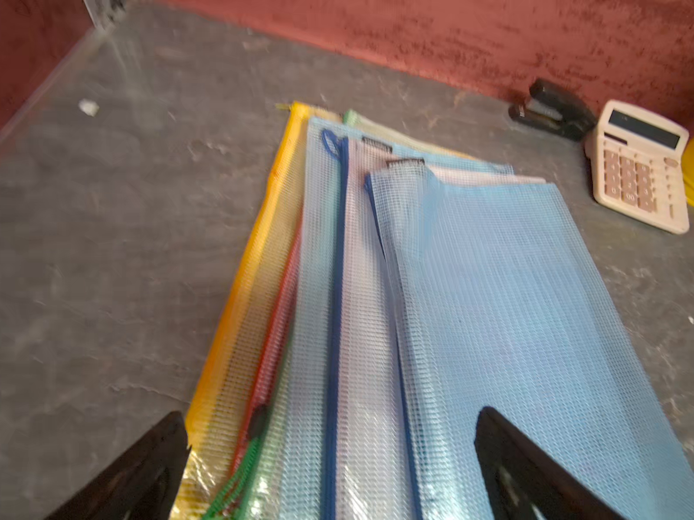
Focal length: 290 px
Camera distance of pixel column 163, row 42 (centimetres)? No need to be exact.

32 cm

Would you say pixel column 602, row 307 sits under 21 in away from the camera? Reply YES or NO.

YES

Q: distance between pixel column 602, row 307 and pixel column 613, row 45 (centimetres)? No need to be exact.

34 cm

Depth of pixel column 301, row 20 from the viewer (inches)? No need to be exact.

15 in

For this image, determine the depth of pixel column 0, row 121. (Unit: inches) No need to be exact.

10 in

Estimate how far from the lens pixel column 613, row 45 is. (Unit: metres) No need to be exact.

0.40 m

